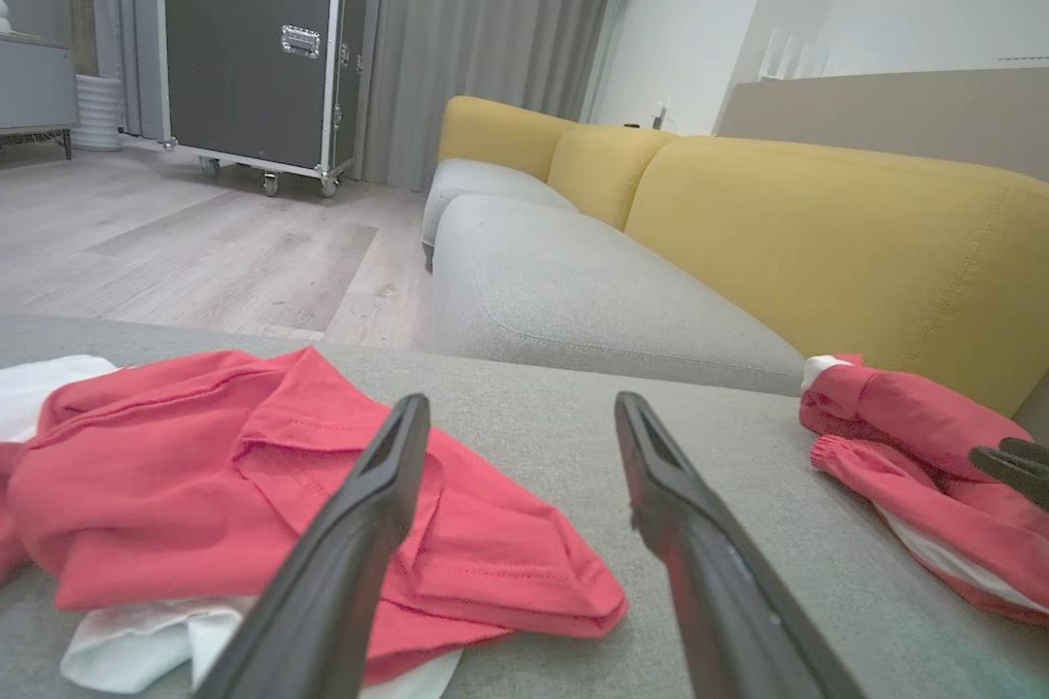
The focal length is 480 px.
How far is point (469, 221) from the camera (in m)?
1.077
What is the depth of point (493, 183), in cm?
177.4
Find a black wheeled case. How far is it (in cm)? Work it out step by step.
Location: (255, 86)
Endpoints: (168, 98), (336, 98)
Apparent size = 336 - 168 = 168 px
Real size: about 71.1 cm
Depth = focal length * real size / apparent size = 480 * 71.1 / 168 = 203.1 cm
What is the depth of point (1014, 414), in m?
0.731
